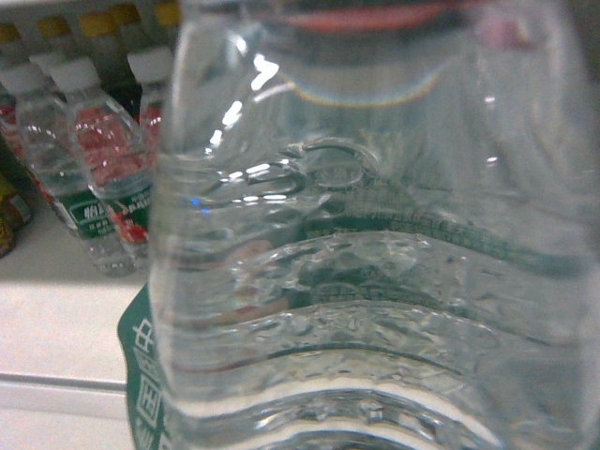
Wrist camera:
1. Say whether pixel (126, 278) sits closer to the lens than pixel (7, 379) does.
Nope
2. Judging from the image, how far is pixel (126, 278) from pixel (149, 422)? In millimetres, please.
322 mm
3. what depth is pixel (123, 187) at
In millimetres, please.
329 mm
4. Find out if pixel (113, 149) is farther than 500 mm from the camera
Nope
